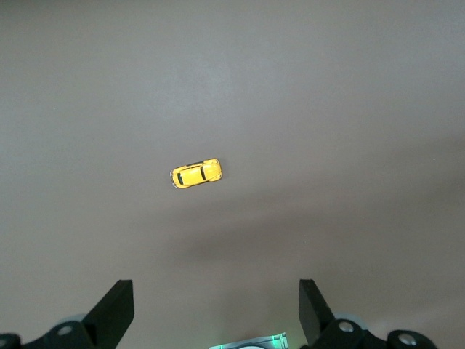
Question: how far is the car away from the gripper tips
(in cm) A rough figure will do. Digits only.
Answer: 44

